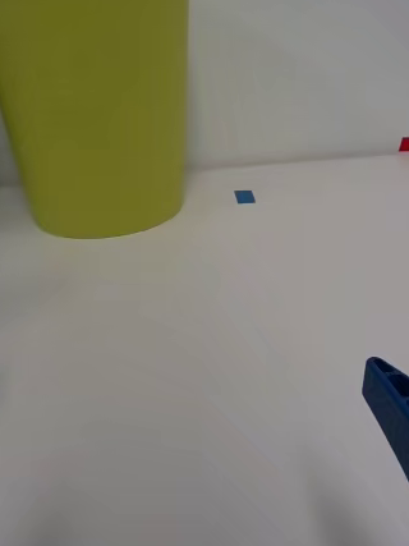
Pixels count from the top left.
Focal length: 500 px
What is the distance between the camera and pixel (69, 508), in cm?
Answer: 22.6 centimetres
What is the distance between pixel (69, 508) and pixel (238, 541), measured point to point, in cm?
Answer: 7.5 centimetres
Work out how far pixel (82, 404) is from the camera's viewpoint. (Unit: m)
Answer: 0.280 metres
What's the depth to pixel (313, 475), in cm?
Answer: 23.8 centimetres
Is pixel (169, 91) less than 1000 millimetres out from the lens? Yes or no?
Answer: Yes
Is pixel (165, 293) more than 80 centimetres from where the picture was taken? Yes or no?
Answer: No
